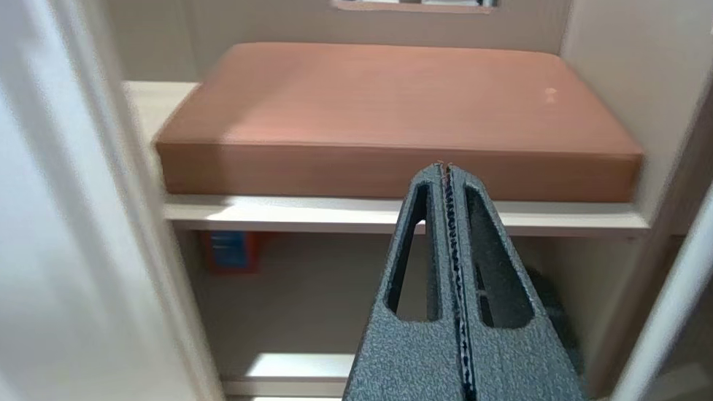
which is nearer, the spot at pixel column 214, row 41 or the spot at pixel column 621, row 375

spot at pixel column 621, row 375

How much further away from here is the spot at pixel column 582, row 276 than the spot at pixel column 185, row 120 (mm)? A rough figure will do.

126

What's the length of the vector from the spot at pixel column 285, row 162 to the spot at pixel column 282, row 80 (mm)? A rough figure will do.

217

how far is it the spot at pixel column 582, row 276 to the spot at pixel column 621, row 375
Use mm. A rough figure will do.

189

